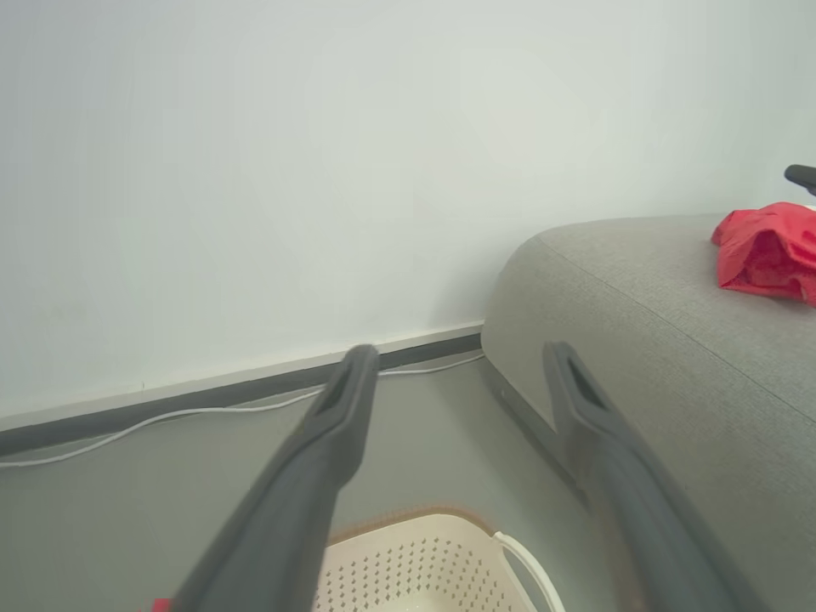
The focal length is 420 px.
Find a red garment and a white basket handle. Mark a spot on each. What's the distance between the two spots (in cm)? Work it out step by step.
Red garment: at (790, 253), depth ≈ 41.8 cm
White basket handle: at (511, 545), depth ≈ 39.5 cm
Difference across the image ≈ 40.6 cm
Depth difference = 41.8 − 39.5 = 2.3 cm
Total distance = √(difference across the image² + depth difference²) = √(40.6² + 2.3²) = 40.7 cm
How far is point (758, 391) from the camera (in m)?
0.384
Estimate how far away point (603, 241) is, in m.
0.596
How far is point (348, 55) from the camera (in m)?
0.493
